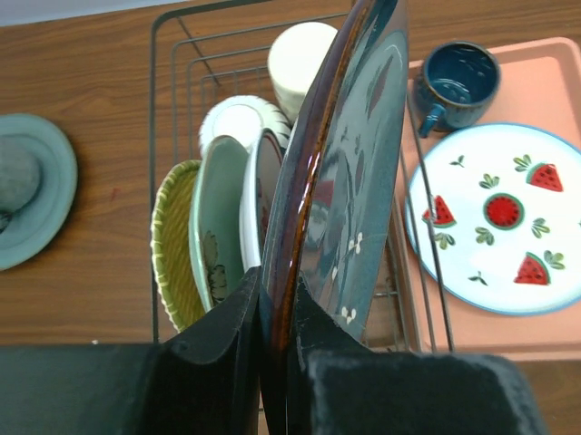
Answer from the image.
### How far into the scene is the spot at pixel x=409, y=333, counting from the camera? Round it. Answer in a sentence.
Judging by eye, the spot at pixel x=409, y=333 is 38 cm from the camera.

### What depth does the camera see the spot at pixel x=548, y=287 at? Round it. Answer in a sentence.
The depth of the spot at pixel x=548, y=287 is 35 cm.

### Estimate how far from the lens the spot at pixel x=107, y=194 is. Round it. Answer in a sentence.
The spot at pixel x=107, y=194 lies at roughly 47 cm from the camera.

### The spot at pixel x=272, y=310: more than 20 cm from the lens or not?
Nope

### what is distance of the spot at pixel x=520, y=140 to the camera
Round it. Answer in a sentence.
In camera coordinates, the spot at pixel x=520, y=140 has a depth of 38 cm.

